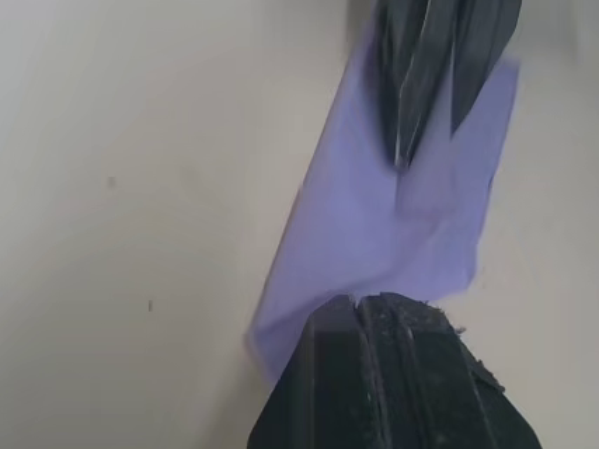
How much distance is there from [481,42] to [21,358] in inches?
4.87

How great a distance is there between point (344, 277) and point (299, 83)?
0.059 meters

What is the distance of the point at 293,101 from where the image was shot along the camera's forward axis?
5.78 inches

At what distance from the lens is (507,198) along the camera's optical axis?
146mm

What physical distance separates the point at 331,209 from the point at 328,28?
61 mm

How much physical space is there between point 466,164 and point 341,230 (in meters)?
0.045

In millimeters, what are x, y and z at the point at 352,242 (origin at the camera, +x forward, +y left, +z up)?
(123, -12, -4)

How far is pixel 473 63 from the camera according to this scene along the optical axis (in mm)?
133

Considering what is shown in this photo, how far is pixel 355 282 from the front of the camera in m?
0.118

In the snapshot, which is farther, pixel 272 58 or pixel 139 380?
pixel 272 58

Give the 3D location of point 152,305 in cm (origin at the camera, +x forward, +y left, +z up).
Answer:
(11.6, 3.1, -1.7)

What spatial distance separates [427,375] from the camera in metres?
0.064

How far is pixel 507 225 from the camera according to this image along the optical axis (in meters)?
0.142

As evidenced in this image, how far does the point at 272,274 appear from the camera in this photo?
120mm

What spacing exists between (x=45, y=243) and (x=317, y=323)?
0.073m

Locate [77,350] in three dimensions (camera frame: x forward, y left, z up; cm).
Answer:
(11.1, 4.5, -2.5)

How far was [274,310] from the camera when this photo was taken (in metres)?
0.117

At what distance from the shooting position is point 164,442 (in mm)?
104

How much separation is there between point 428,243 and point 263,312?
0.142 feet
